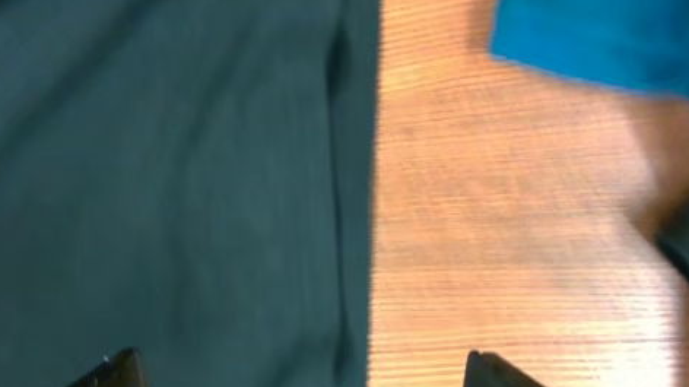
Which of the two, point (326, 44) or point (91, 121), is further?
point (91, 121)

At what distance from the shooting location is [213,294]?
0.25 metres

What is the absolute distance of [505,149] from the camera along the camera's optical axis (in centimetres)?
22.1

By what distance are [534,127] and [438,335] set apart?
0.11m

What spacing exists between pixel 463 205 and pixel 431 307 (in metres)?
0.05

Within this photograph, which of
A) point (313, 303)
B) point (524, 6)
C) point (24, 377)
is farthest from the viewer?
point (24, 377)

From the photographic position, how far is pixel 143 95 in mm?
239

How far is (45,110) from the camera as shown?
0.808 ft

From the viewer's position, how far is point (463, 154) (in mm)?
223

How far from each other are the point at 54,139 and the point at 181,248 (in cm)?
9.3

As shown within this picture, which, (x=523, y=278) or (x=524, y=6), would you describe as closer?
(x=524, y=6)

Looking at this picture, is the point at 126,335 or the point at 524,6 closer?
the point at 524,6

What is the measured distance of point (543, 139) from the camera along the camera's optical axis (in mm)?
218

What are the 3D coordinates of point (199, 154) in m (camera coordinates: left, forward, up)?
(0.075, 0.239, 0.020)

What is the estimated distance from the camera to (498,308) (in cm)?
23.1

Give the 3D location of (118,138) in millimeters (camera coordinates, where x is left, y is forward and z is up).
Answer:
(120, 244, 29)

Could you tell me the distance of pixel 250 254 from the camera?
9.58 inches

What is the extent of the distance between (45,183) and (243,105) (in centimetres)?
12.3

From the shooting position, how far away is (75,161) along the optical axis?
0.816ft

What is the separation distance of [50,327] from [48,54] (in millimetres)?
156

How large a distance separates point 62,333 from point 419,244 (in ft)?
0.70

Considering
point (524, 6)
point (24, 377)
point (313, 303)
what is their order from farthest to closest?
point (24, 377) → point (313, 303) → point (524, 6)

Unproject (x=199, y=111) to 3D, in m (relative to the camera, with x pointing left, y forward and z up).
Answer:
(0.074, 0.236, 0.041)
